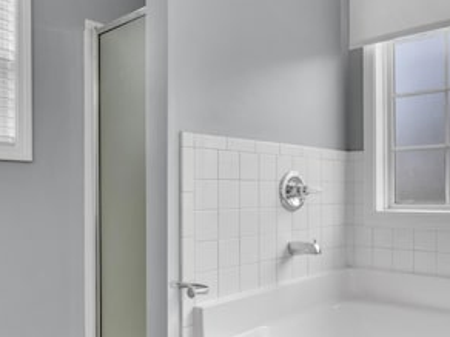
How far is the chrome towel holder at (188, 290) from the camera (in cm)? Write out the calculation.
Edge pixels: (173, 285), (209, 287)
Real span ≈ 12.5 cm
Span in pixels = √((209 - 173)² + (287 - 285)²) = 36 px
Focal length ≈ 450 px
Distance from the camera = focal length · real span / span in pixels = 450 · 12.5 / 36 = 156.2 cm
